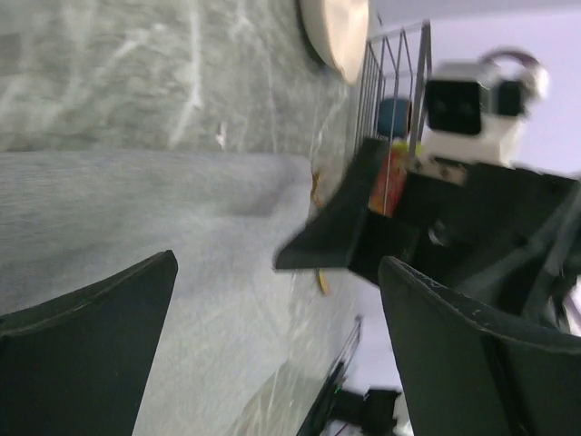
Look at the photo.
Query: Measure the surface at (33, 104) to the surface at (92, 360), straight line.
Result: 11.1 cm
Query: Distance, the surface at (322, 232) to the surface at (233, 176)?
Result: 9.4 cm
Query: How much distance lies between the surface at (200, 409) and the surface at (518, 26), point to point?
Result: 85.9 cm
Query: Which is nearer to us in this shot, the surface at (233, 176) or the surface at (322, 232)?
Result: The surface at (322, 232)
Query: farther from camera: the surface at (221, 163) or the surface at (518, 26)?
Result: The surface at (518, 26)
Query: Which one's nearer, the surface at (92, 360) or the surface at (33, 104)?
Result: The surface at (92, 360)
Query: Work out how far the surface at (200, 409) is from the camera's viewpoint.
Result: 27.3 cm
